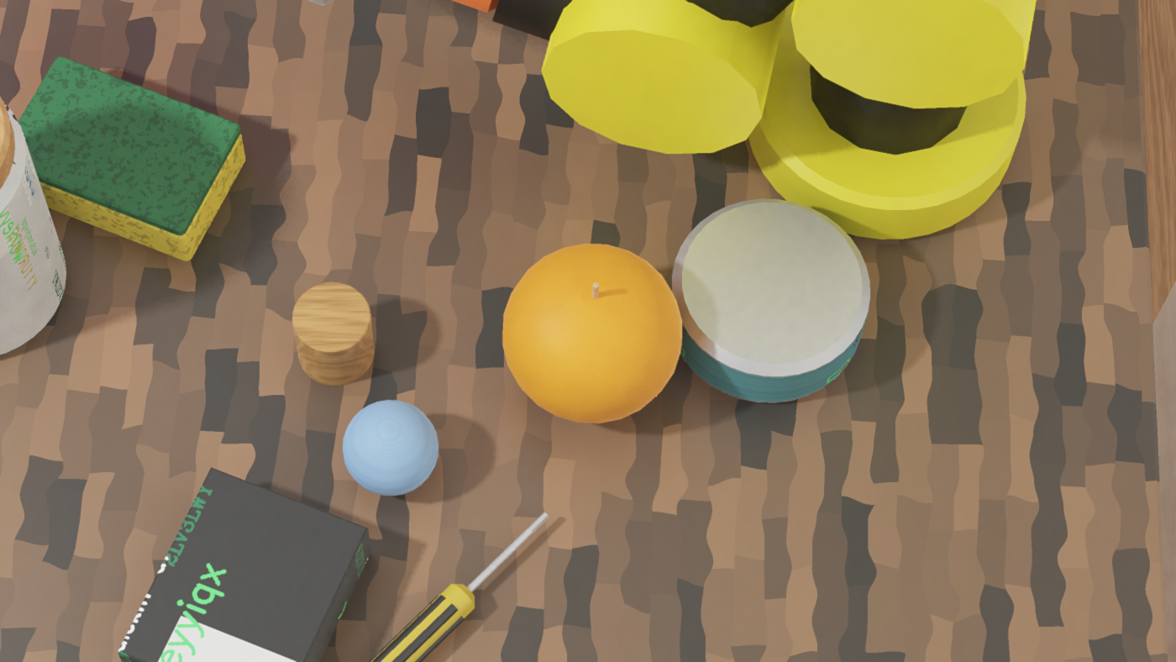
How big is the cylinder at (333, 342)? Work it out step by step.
Real size ~ 4.5 cm
Edges: (327, 282), (338, 385)
Size in pixels = sqrt((338 - 327)**2 + (385 - 282)**2) = 104 px
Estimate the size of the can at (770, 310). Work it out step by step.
Real size ~ 8.8 cm
Edges: (770, 199), (770, 401)
Size in pixels = 401 - 199 = 202 px
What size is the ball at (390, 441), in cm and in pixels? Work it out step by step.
Real size ~ 3.9 cm
Edges: (390, 400), (390, 495)
Size in pixels = 495 - 400 = 95 px
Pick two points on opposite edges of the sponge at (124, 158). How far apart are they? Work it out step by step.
Real size ~ 6.4 cm
Edges: (98, 226), (151, 91)
Size in pixels = sqrt((151 - 98)**2 + (226 - 91)**2) = 145 px
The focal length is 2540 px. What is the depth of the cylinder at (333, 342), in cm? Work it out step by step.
Depth = focal length * real size / size in pixels = 2540 * 4.5 / 104 = 109.9 cm
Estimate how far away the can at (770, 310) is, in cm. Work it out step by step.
Depth = focal length * real size / size in pixels = 2540 * 8.8 / 202 = 110.7 cm
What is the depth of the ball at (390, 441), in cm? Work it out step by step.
Depth = focal length * real size / size in pixels = 2540 * 3.9 / 95 = 104.3 cm
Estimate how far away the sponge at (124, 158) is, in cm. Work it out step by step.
Depth = focal length * real size / size in pixels = 2540 * 6.4 / 145 = 112.1 cm
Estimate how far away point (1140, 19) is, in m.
1.958
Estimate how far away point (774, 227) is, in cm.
109.1
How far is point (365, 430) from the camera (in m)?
1.042
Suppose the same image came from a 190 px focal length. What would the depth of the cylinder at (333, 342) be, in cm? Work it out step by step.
Depth = focal length * real size / size in pixels = 190 * 4.5 / 104 = 8.2 cm
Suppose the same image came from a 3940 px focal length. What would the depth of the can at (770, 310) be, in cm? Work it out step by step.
Depth = focal length * real size / size in pixels = 3940 * 8.8 / 202 = 171.6 cm
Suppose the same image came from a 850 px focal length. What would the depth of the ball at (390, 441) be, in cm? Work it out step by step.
Depth = focal length * real size / size in pixels = 850 * 3.9 / 95 = 34.9 cm
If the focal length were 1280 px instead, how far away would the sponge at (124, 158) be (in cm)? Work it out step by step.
Depth = focal length * real size / size in pixels = 1280 * 6.4 / 145 = 56.5 cm
